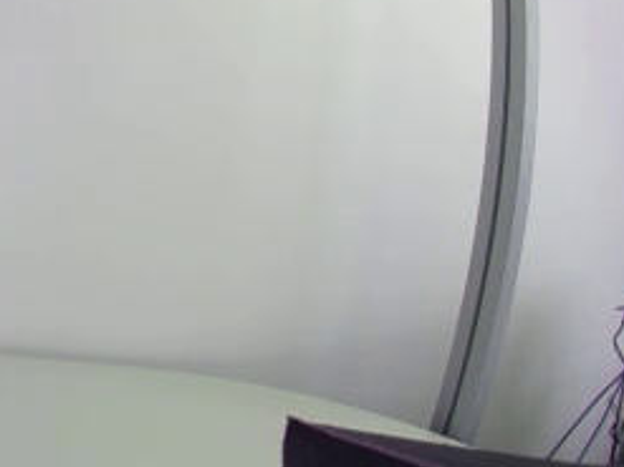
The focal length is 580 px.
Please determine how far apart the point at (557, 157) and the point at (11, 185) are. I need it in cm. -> The estimated distance from the point at (11, 185) to the point at (557, 157) is 101.5 cm.
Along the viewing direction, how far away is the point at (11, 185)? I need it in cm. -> The point at (11, 185) sits 68.6 cm from the camera.
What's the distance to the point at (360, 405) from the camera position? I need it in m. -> The point at (360, 405) is at a depth of 0.964 m.
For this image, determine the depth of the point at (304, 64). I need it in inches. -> From where the picture was taken, the point at (304, 64) is about 33.5 in away.
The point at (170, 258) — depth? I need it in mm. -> From the lens, the point at (170, 258) is about 792 mm away.
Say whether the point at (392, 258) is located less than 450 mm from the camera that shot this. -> no
